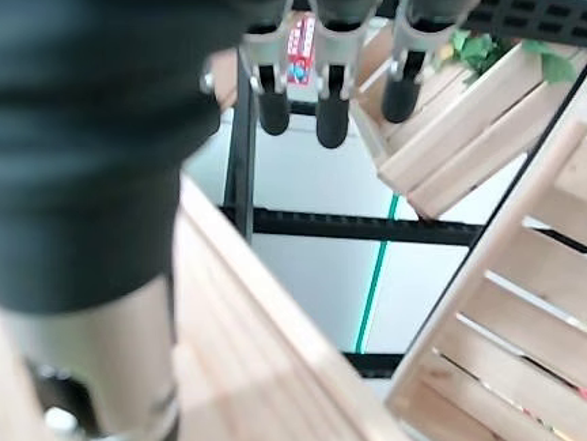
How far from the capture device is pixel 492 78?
0.631 m

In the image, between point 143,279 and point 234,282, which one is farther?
point 234,282

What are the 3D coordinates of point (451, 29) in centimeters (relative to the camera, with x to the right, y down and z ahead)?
(5.1, -6.1, 14.3)

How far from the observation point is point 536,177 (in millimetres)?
255

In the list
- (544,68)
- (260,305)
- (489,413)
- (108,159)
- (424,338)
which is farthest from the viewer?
(544,68)

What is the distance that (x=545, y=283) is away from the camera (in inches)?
17.24

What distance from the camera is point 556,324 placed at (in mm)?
453

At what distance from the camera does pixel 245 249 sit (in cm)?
12.4

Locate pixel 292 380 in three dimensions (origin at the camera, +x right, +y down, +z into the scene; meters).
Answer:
(0.000, 0.037, 0.097)

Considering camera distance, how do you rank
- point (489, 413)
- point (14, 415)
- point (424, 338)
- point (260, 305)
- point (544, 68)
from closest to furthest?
1. point (14, 415)
2. point (260, 305)
3. point (424, 338)
4. point (489, 413)
5. point (544, 68)

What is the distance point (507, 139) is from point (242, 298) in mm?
669

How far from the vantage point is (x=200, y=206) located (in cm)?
13.7

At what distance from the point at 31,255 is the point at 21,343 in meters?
0.018

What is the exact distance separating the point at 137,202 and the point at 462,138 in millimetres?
694

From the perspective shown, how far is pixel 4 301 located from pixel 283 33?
0.424 feet

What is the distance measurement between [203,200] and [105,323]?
0.278 ft

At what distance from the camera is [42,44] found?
1.59 inches

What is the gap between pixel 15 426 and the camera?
3.16 inches

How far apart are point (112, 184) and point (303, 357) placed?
0.068 m

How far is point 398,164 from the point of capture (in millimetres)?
703

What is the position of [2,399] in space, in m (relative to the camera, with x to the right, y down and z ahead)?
(-0.059, 0.036, 0.084)

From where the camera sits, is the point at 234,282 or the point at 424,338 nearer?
the point at 234,282

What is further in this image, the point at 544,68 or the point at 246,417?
the point at 544,68
